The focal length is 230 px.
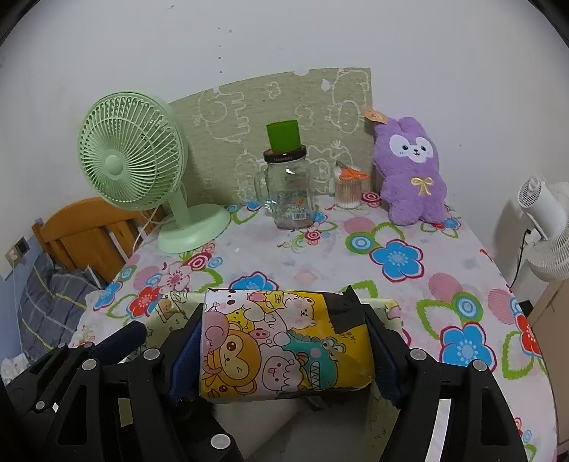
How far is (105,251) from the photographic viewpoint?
0.674 meters

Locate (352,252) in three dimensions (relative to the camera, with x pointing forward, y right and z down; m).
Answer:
(0.341, 0.102, 0.031)

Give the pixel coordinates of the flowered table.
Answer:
[399,230]

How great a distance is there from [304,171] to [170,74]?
385 mm

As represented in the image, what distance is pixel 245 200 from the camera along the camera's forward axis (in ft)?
1.825

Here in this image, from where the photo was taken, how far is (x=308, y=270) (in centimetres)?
32.4

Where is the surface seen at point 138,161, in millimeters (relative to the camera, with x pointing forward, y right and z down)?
(280, -212, -106)

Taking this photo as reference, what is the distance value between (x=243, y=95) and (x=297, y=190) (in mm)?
246

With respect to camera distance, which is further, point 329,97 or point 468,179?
point 468,179

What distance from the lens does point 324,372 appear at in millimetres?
74

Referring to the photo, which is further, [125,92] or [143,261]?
[143,261]

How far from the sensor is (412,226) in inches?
14.46

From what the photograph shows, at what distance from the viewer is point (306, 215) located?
400 millimetres

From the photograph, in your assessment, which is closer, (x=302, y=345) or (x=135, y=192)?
(x=302, y=345)

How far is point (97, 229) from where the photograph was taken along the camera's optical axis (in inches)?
24.36

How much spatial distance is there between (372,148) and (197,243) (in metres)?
0.409

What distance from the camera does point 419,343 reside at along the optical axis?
0.640ft

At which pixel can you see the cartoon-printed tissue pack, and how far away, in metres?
[286, 343], 0.080 metres

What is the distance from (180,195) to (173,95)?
0.241 meters
